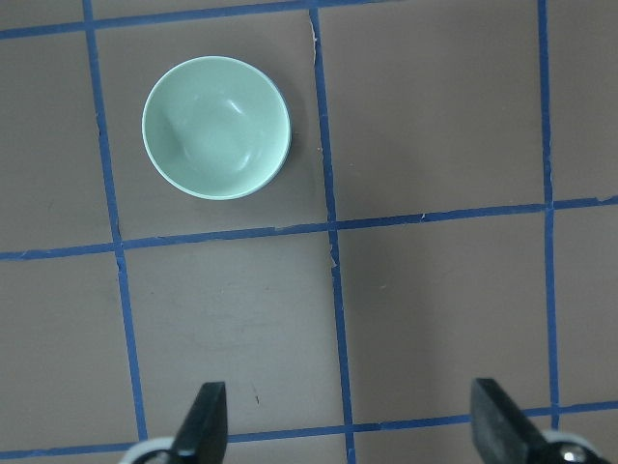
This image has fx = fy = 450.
Question: How far are point (56, 208) and point (410, 208) from each other? I need it in cm. Roughly is fine.
Answer: 39 centimetres

Question: Could you estimate how far point (312, 72) is from the camera? I need it in cm. Roughly is fine.
Answer: 48 centimetres

Question: How far from the camera would you say point (410, 208) is? I need it in cm. Roughly is fine.
Answer: 50 centimetres

